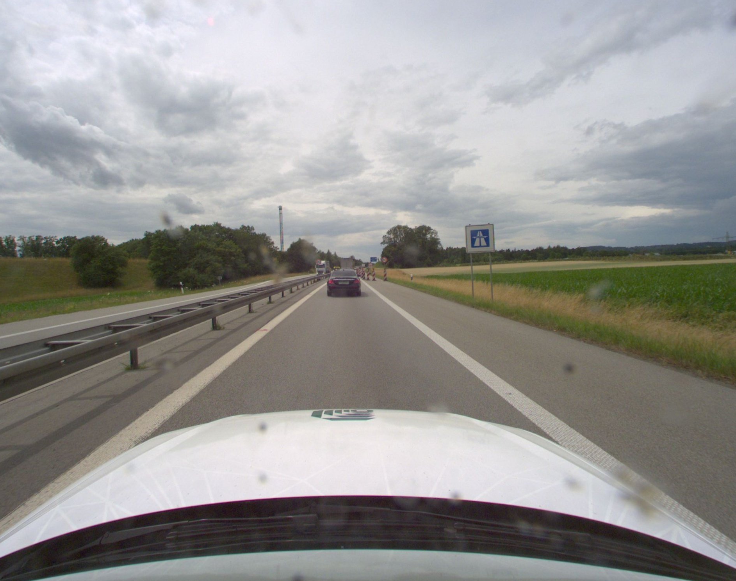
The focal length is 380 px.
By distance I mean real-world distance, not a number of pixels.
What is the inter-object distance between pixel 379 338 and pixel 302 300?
10.1m

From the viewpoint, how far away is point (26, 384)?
340 cm

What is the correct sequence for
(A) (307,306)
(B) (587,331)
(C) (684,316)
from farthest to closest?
(C) (684,316), (A) (307,306), (B) (587,331)

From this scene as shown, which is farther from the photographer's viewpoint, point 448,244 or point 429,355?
point 448,244

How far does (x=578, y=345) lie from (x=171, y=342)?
27.4ft

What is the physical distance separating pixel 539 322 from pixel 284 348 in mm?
6571

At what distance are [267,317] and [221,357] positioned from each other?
5441 millimetres

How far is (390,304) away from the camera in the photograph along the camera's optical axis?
1522 cm

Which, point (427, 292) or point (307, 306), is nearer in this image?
point (307, 306)

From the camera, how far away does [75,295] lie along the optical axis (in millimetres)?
74984

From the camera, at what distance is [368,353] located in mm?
6678

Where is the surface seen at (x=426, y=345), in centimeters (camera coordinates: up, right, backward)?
(-102, 106, -730)

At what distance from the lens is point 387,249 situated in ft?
170

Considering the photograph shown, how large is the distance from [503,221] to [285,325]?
11.0 m

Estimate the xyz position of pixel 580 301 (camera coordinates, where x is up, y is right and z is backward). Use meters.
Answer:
(-0.53, 11.71, -22.28)

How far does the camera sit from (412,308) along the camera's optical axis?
1383cm

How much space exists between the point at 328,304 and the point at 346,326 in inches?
229

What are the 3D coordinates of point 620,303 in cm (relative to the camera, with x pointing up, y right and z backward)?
(-62, 1297, -2089)

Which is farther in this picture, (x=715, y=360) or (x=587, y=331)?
(x=587, y=331)

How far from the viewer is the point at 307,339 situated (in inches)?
312

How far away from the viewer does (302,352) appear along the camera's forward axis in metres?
6.66

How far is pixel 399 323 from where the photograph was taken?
10.2 meters

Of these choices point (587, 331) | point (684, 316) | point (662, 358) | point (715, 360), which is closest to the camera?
point (715, 360)
